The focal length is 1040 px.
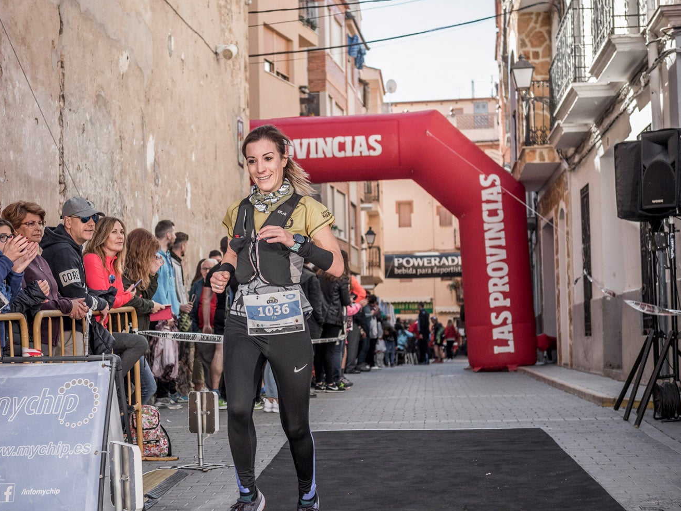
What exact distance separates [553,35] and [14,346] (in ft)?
62.3

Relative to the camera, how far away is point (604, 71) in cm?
1367

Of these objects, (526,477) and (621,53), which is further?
(621,53)

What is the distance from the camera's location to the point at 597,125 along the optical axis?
16.8 meters

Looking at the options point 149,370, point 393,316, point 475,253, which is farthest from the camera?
point 393,316

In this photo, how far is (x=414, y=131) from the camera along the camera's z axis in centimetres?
1911

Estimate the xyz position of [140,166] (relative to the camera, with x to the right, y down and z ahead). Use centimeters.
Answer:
(-281, -125, 1453)

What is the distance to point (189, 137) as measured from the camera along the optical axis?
1765cm

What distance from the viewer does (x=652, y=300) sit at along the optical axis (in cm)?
1121

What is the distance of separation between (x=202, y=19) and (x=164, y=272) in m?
9.09

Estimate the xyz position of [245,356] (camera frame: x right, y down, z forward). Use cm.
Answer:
(-46, 49, 505)

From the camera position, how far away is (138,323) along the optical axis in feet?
31.6

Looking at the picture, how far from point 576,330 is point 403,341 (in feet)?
66.9

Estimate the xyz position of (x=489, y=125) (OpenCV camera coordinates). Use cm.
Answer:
(1011, -884, 7178)

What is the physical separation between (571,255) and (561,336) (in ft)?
7.31

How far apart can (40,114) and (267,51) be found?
2126cm

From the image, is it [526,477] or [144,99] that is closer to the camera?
[526,477]

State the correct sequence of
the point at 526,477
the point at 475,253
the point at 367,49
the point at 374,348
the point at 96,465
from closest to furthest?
the point at 96,465 < the point at 526,477 < the point at 475,253 < the point at 374,348 < the point at 367,49

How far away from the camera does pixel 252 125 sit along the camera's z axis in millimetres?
25240

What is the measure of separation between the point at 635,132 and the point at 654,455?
7.07 meters

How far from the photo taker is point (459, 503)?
6.05 metres

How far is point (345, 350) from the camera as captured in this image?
2138 cm
